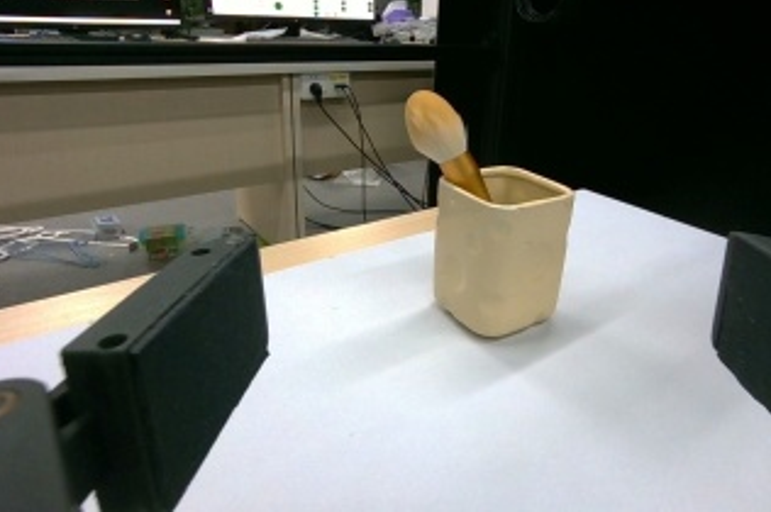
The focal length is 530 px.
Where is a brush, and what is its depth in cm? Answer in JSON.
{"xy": [435, 128], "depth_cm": 37.5}
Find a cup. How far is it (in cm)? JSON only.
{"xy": [501, 240], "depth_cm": 36.1}
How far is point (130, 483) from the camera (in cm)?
6.1
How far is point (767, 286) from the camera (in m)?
0.078
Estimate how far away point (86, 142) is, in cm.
132.6
